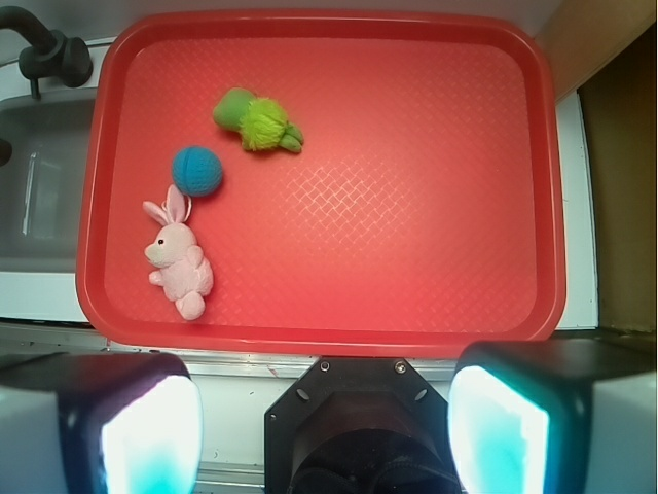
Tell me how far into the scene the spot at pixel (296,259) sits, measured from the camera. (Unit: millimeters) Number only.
308
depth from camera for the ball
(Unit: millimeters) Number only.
293
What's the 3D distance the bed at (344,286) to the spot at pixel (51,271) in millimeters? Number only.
not in view
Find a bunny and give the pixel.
(178,258)
